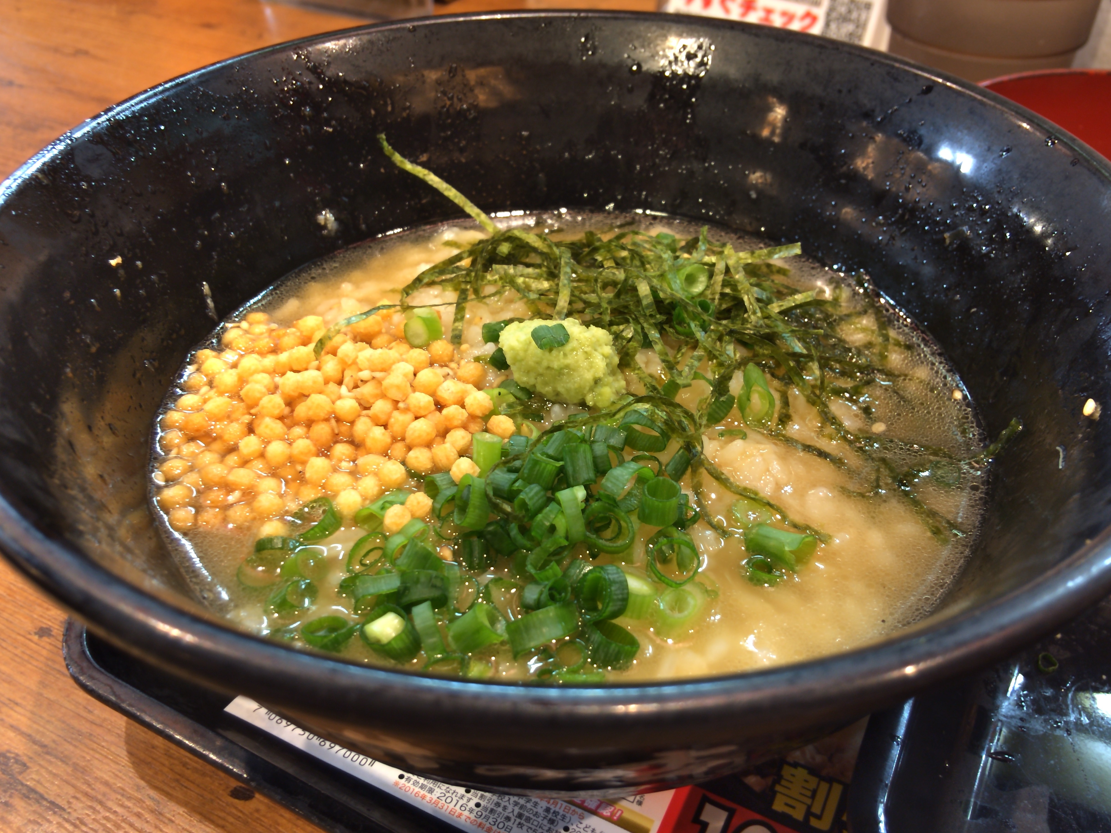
the wasabi paste mound at [566, 364] range from camera = 16.9cm
depth of the point at [130, 168] = 16.8cm
the sliced scallion ring at [541, 627] camera depth = 13.6cm
the point at [432, 53] z distance from camera = 20.1cm
